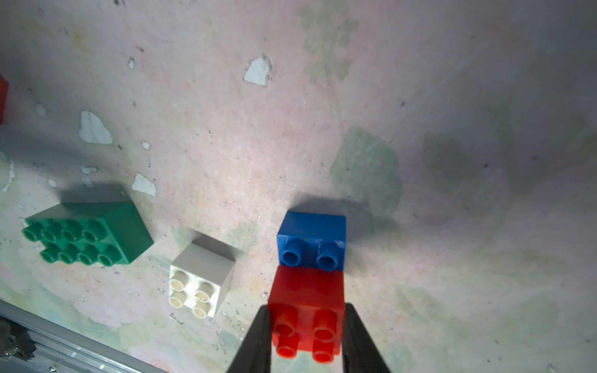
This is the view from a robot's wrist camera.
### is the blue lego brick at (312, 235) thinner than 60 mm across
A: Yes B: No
A

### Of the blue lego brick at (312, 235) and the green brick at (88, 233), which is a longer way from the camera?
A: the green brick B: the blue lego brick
A

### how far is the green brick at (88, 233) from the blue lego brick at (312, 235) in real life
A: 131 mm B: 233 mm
A

